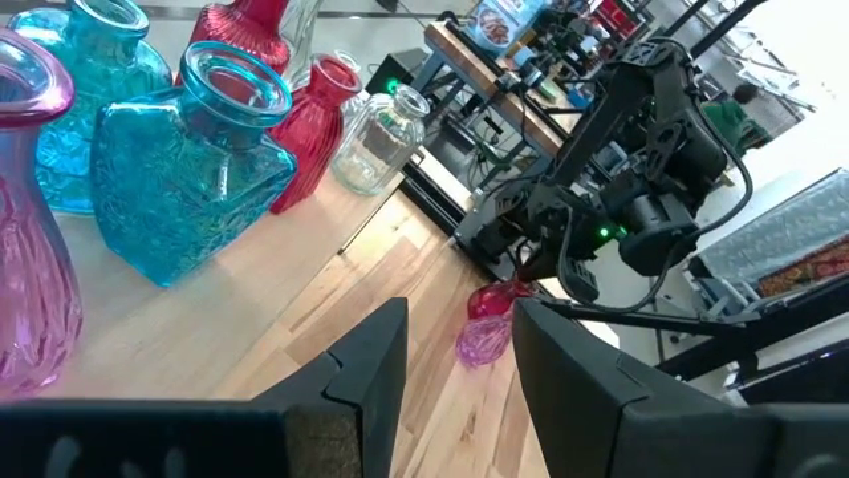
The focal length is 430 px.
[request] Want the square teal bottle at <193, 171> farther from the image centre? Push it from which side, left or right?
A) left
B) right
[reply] B)
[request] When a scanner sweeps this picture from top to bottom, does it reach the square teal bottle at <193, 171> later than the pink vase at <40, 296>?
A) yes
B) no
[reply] B)
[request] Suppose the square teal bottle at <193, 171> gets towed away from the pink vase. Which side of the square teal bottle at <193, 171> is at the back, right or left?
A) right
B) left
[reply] B)
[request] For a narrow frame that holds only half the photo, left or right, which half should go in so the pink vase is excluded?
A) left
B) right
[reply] B)
